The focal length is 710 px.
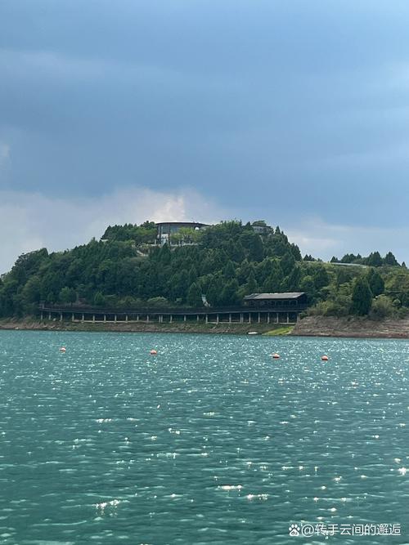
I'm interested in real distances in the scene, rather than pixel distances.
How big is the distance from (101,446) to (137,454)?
2.61 meters

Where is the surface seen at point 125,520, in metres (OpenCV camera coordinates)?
(-2.69, 8.45, 24.30)

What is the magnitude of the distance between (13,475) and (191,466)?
7.66m

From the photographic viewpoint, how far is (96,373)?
75875mm

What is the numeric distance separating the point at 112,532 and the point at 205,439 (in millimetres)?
15314

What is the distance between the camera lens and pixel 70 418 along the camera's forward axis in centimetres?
4441

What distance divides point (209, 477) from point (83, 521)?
24.0 ft

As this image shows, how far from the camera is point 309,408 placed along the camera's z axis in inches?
1966

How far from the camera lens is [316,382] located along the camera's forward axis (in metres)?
68.2

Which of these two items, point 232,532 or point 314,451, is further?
point 314,451

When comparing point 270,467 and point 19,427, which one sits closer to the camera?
point 270,467

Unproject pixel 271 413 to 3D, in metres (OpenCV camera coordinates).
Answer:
(4.47, 9.42, 47.72)

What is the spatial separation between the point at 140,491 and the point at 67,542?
6.01 metres

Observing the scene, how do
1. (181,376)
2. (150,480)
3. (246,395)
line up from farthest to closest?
(181,376)
(246,395)
(150,480)

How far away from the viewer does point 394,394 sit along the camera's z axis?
197 ft

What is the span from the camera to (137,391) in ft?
194

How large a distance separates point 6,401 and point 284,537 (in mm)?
33535

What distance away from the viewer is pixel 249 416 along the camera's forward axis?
151 feet

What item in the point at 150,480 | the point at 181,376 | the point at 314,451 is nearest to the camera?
the point at 150,480

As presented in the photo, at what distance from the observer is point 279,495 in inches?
1081

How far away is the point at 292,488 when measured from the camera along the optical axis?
28.5 m

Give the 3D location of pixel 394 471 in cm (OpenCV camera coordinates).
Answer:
(842, 883, 3153)

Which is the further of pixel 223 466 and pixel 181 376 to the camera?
pixel 181 376
